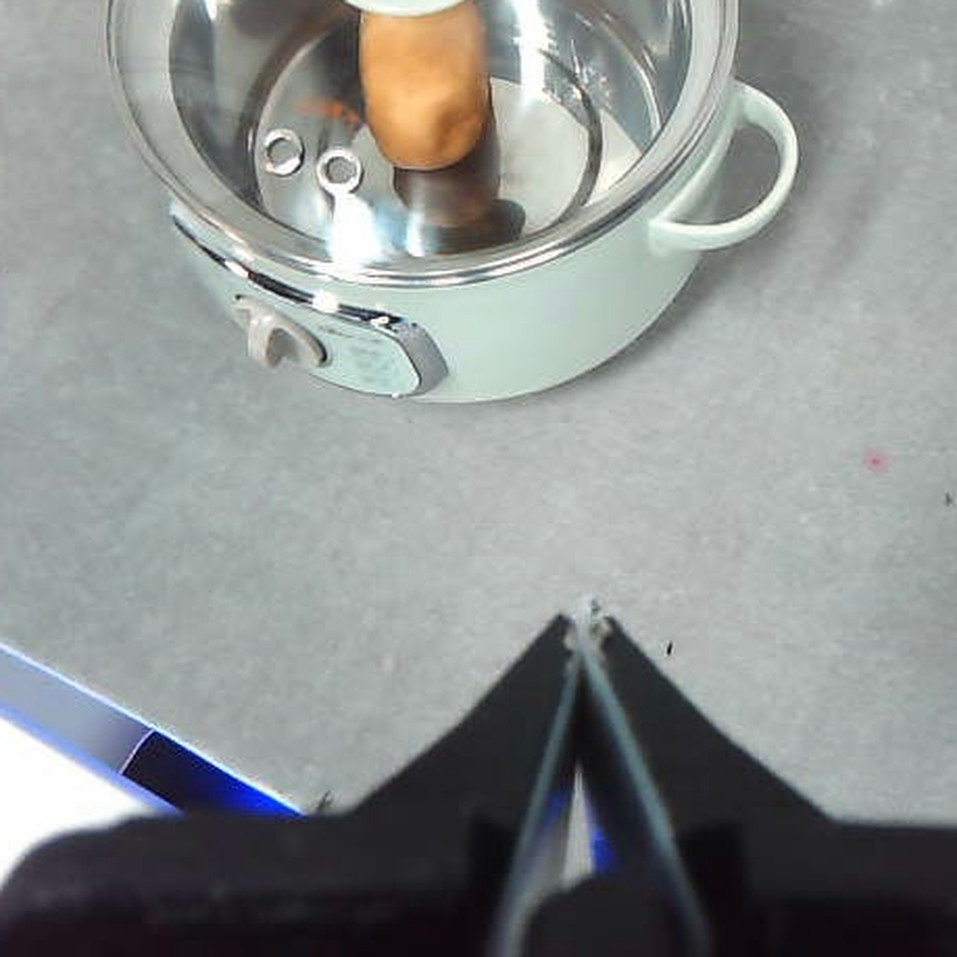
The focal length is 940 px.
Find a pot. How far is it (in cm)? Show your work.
Pixel: (513, 311)
Opposite edges: (161, 180), (795, 180)
Span in the image = 795 - 161 = 634 px
Actual span ~ 23.4 cm
Depth = focal length * actual span / span in the image = 940 * 23.4 / 634 = 34.7 cm
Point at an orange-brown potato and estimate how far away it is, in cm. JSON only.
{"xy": [424, 80], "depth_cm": 37.3}
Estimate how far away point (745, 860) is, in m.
0.056
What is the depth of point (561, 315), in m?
0.371
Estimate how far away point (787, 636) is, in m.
0.425
